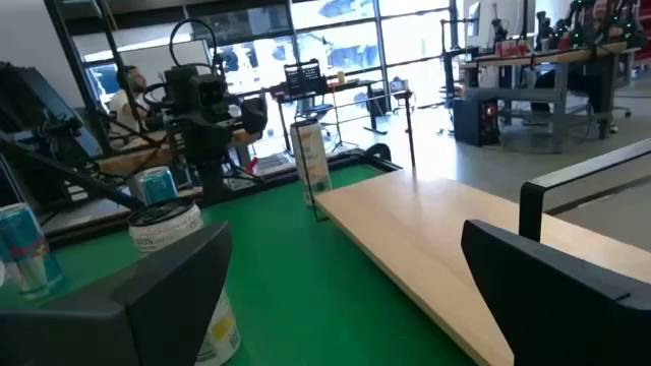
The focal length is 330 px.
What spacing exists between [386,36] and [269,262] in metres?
4.208

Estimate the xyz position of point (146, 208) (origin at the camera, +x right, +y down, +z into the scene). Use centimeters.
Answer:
(-16.0, 2.2, 29.6)

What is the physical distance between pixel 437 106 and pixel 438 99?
352 millimetres

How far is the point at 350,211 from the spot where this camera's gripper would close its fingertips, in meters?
0.377

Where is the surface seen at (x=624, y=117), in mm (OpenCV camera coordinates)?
(2748, -614, 3018)

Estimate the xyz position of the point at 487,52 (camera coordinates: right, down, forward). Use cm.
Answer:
(156.6, -127.3, 317.6)

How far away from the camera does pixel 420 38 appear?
4.203m

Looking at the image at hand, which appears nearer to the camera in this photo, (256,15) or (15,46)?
(15,46)

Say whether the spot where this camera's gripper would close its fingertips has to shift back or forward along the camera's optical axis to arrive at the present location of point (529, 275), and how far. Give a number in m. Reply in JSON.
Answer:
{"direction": "back", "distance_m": 0.031}

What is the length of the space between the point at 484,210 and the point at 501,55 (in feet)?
9.795

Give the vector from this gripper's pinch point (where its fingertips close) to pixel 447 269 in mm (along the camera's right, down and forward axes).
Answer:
(108, 65, 214)

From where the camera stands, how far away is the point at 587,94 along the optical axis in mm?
2594

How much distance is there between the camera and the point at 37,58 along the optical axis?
109.05 inches

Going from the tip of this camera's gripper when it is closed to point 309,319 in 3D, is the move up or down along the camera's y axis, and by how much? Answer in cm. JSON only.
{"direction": "down", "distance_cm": 12.6}

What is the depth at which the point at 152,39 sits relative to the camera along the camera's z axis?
363.4cm

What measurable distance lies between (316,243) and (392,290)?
0.157 m

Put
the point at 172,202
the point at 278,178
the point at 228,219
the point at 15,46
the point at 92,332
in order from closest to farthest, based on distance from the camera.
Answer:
the point at 92,332
the point at 172,202
the point at 228,219
the point at 278,178
the point at 15,46

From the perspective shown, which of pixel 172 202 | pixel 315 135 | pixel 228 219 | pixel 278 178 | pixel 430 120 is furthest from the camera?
pixel 430 120

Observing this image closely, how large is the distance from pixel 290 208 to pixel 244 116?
0.194 m

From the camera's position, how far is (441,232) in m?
0.390

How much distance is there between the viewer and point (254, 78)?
391.9cm

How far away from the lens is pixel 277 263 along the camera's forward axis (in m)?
0.466

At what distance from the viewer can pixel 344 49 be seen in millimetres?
4105

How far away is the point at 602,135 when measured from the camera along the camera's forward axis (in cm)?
263.9

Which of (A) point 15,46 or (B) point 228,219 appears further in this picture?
(A) point 15,46

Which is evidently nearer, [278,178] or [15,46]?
[278,178]

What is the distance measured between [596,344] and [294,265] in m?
0.411
